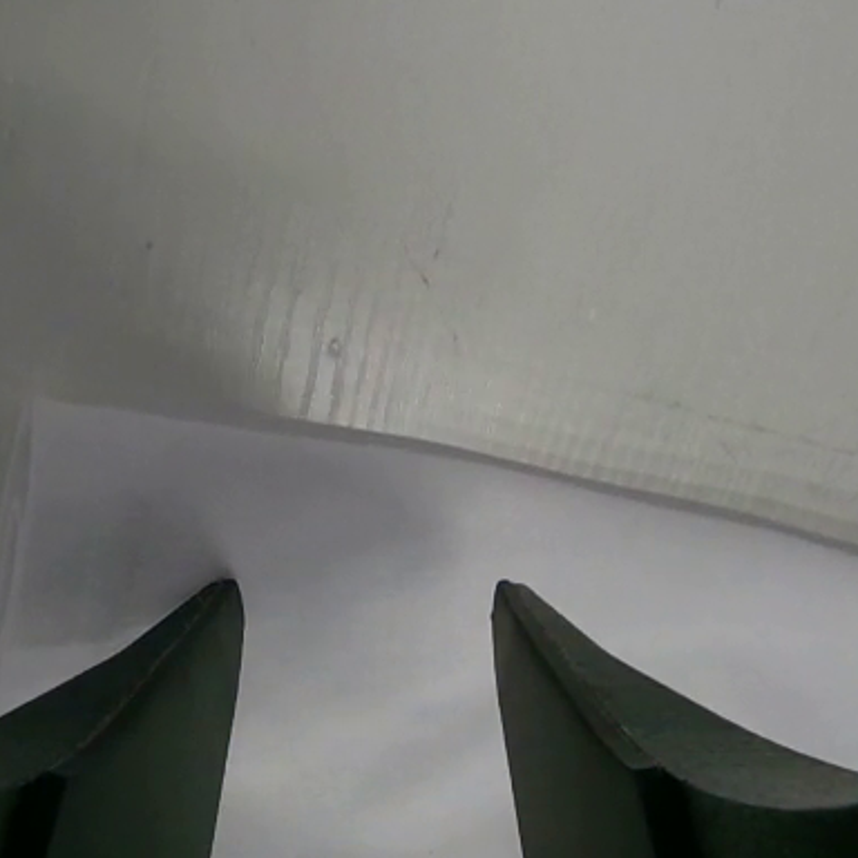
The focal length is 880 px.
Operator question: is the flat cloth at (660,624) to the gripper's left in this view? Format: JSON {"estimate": false}
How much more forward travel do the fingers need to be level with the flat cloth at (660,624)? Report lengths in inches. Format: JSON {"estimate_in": 1.0}
